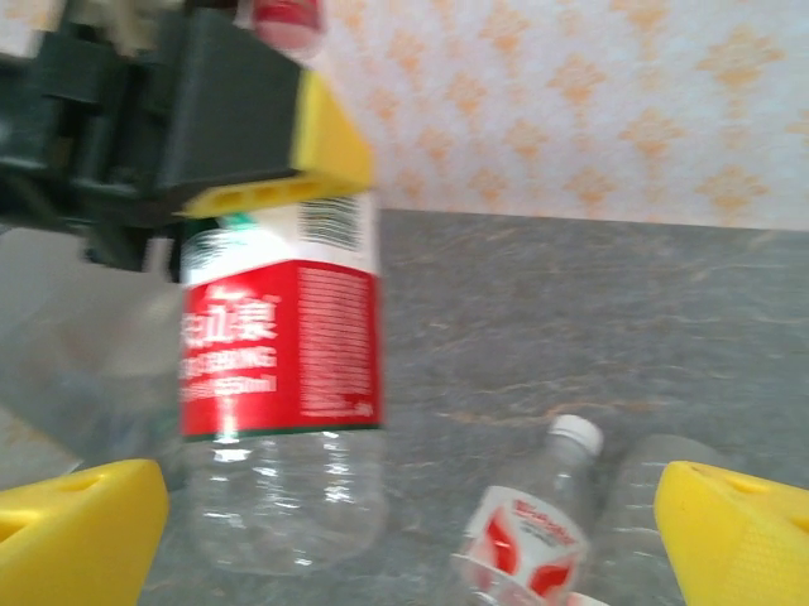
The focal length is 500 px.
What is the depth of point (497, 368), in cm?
45.3
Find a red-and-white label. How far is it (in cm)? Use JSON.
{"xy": [523, 539], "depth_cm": 26.3}
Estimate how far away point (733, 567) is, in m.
0.074
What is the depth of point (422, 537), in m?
0.349
